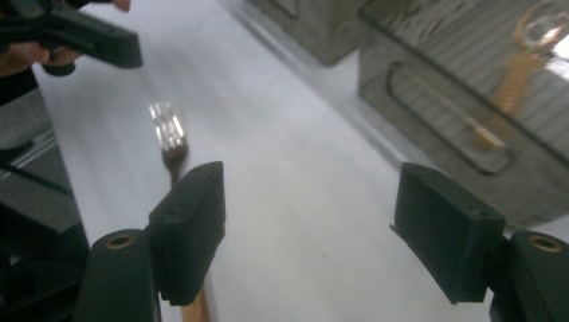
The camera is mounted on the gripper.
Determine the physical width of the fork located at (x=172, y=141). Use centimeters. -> 2.2 cm.
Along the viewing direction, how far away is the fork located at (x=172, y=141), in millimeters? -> 251 mm.
